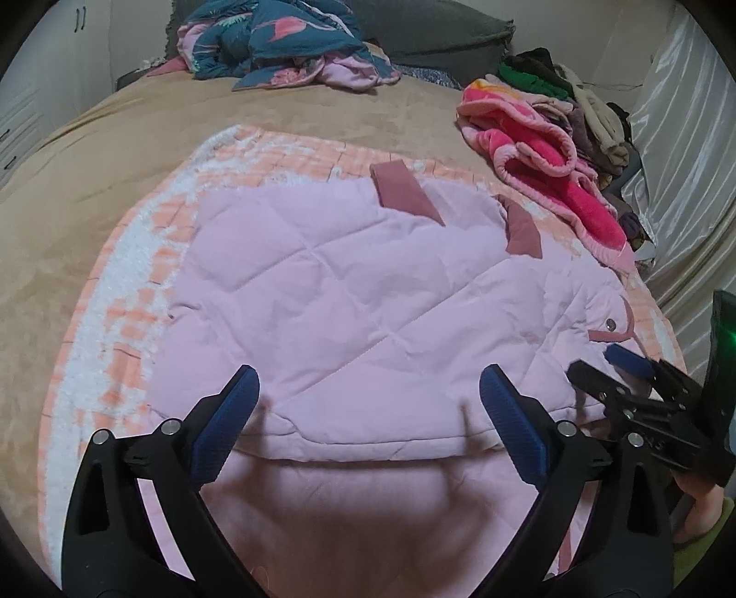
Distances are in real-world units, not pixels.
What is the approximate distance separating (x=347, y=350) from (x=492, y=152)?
0.572m

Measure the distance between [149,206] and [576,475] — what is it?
1.357 ft

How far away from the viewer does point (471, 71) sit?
1.265 m

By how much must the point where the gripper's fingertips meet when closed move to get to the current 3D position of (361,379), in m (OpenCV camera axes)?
(-0.003, 0.007, 0.003)

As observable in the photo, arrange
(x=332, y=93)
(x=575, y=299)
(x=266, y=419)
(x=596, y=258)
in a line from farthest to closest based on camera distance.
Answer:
1. (x=332, y=93)
2. (x=596, y=258)
3. (x=575, y=299)
4. (x=266, y=419)

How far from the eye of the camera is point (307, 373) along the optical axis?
0.132 metres

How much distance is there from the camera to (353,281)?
16.6 centimetres

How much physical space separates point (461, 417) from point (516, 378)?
4.5 cm

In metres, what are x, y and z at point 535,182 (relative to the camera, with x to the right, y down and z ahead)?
(0.374, -0.246, 0.517)

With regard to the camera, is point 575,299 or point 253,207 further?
point 575,299

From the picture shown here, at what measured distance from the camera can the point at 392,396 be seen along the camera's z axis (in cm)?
12.9

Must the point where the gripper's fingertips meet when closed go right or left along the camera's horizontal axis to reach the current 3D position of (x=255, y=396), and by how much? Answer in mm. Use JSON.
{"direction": "left", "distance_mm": 47}

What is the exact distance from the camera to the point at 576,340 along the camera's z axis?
0.604 ft

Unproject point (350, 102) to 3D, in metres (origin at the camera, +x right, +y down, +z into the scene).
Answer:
(-0.046, -0.504, 0.625)

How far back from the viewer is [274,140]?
1.303 ft

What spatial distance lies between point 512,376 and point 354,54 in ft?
3.079

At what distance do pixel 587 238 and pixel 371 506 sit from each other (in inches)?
23.64

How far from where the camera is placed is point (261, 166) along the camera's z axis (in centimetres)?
34.6

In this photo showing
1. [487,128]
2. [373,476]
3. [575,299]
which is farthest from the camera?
[487,128]

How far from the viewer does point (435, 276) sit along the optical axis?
0.180 meters

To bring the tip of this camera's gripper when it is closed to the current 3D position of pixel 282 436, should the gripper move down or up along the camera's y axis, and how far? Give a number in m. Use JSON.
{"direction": "down", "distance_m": 0.033}

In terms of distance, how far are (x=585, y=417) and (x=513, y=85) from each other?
1.748 m

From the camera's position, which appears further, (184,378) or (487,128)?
(487,128)

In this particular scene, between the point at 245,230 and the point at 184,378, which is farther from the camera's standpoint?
the point at 245,230

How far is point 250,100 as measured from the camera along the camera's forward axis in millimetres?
546

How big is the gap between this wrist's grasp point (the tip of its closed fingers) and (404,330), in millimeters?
34

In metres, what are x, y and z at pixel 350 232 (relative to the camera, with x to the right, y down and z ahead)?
(-0.011, -0.041, 0.188)
